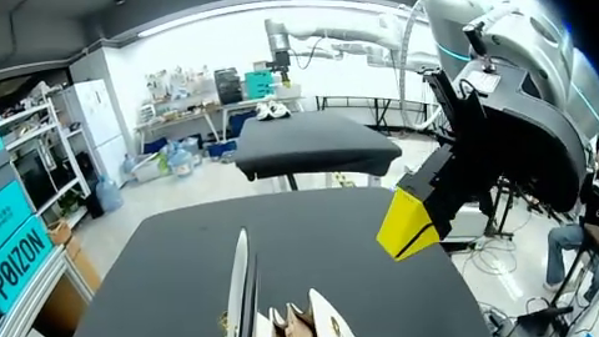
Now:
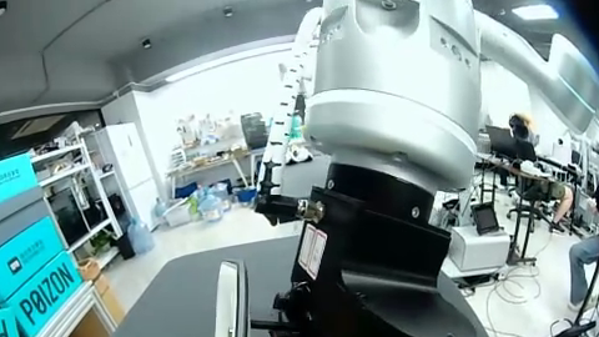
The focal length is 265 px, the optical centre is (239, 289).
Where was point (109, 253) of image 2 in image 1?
[77, 213]
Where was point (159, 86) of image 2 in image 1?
[130, 42]
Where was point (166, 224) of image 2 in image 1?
[135, 180]
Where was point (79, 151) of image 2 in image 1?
[45, 111]
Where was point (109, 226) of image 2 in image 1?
[77, 186]
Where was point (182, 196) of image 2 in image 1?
[152, 151]
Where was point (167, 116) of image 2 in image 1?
[138, 72]
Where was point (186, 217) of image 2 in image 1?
[155, 173]
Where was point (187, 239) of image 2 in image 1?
[157, 194]
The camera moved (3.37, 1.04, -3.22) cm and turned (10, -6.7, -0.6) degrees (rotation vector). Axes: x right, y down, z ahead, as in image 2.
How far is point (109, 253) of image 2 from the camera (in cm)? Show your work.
Same point in image 1: (77, 213)
Lens distortion: too large to triangulate
Depth ~ 368.9 cm
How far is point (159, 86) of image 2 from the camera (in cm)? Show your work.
Same point in image 1: (130, 42)
Lens distortion: too large to triangulate
Depth ~ 393.8 cm
